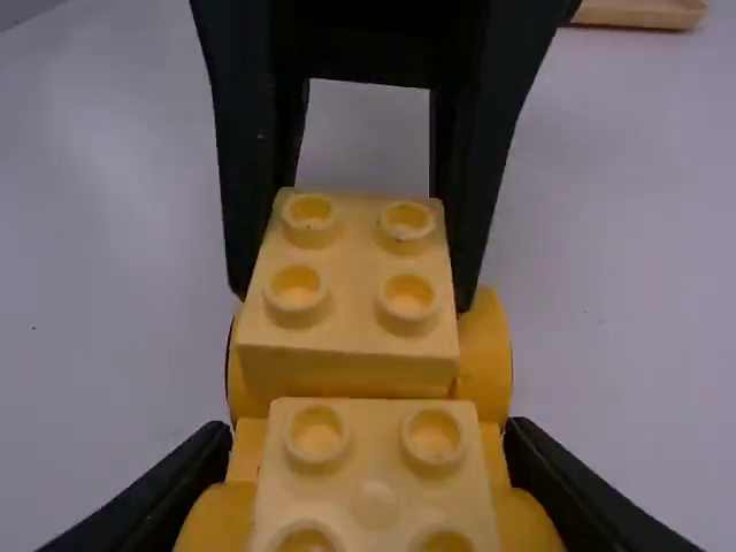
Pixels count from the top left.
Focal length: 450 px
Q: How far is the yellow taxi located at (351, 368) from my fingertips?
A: 35mm
